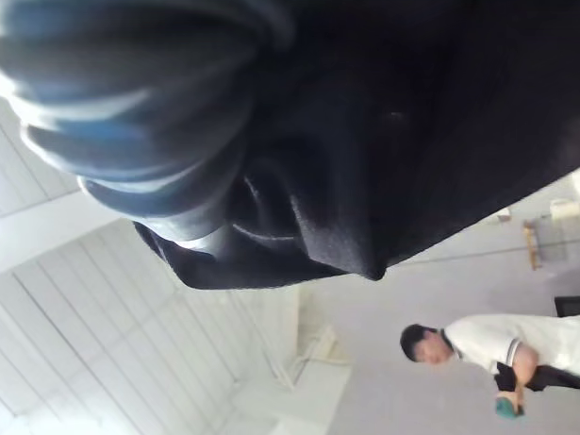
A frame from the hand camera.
The camera sees pixel (170, 130) at a depth of 7.2 cm.
Taking depth into account, the ribbed cover at (125, 96) and pixel (146, 16) are 1.6 cm apart.
From the lens, pixel (285, 41) is about 8.3 cm away.
Comparing pixel (90, 269) with pixel (146, 16), the object at greater depth is pixel (90, 269).
Pixel (76, 311) is farther from the camera than pixel (245, 41) by 200.9 cm.
In the depth comparison of pixel (182, 190) and the ribbed cover at (125, 96), the closer one is the ribbed cover at (125, 96).
